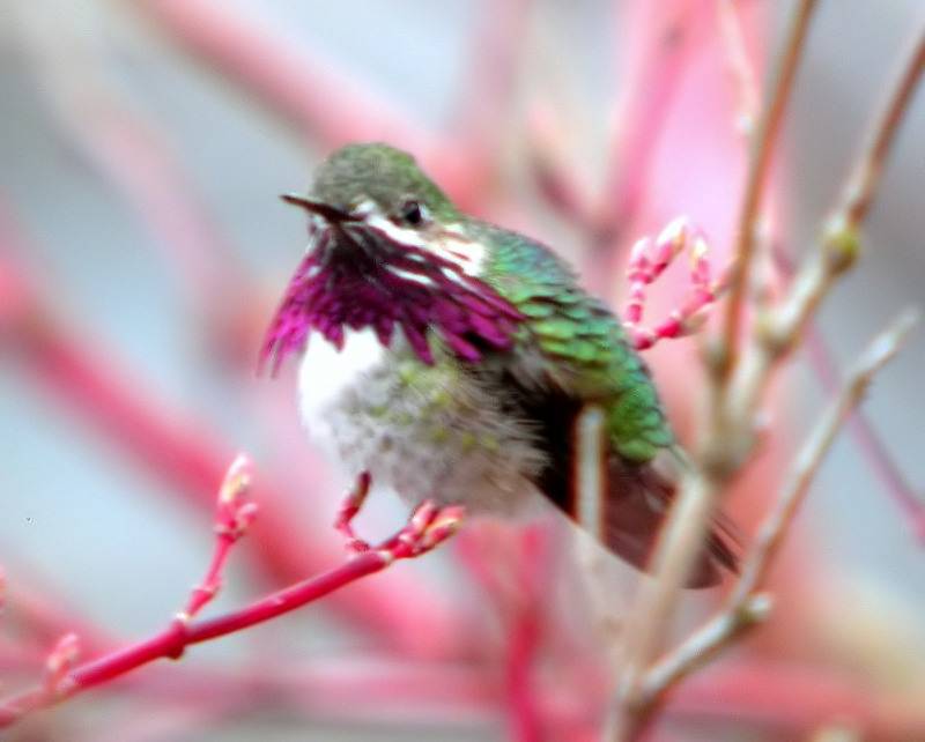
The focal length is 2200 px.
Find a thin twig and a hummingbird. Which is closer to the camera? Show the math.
Thin twig: pixel (777, 522), depth ≈ 23.0 cm
Hummingbird: pixel (466, 362), depth ≈ 26.7 cm
Compare the depths: 23.0 < 26.7
Closer to the camera: thin twig
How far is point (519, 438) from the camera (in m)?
0.271
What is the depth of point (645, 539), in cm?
28.5
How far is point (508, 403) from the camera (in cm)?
26.7
